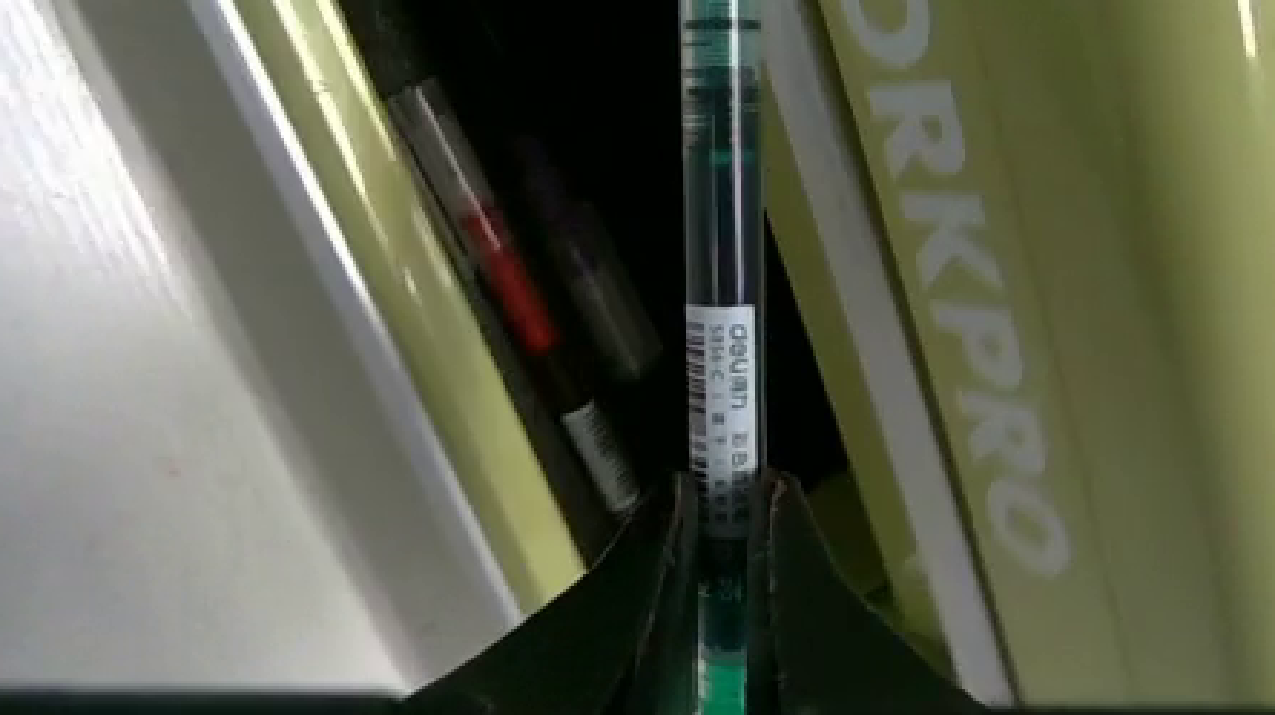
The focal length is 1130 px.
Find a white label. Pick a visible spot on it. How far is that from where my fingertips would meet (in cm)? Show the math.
Where the fingertips would meet: pixel (731, 498), depth ~ 14.9 cm
White label: pixel (725, 334), depth ~ 13.1 cm
Forward = object depth - fingertip depth = 13.1 - 14.9 = -1.8 cm
Right of the fingertips ~ 0.0 cm
Down from the fingertips ~ -2.1 cm
Distance = sqrt(forward**2 + right**2 + down**2) = sqrt((-1.8)**2 + 0.0**2 + (-2.1)**2) = 2.8 cm
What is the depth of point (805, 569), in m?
0.106
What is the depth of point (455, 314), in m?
0.202
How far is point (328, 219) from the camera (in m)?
0.192
